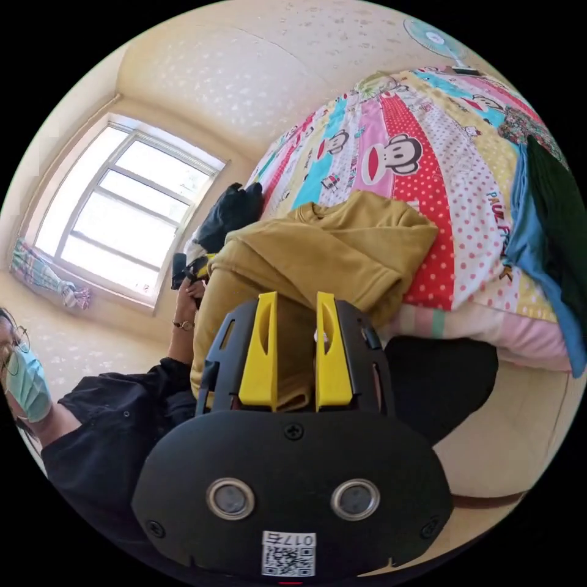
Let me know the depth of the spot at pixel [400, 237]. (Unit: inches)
It's roughly 7.5 inches from the lens.
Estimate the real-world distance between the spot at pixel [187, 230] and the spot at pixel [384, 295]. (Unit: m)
About 1.791 metres.
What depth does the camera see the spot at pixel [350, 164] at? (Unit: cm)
39.4 centimetres from the camera.
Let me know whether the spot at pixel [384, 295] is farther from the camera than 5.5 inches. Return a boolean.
True
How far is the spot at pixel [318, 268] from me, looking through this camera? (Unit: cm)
21.7 centimetres.
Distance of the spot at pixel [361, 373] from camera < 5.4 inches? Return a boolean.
True
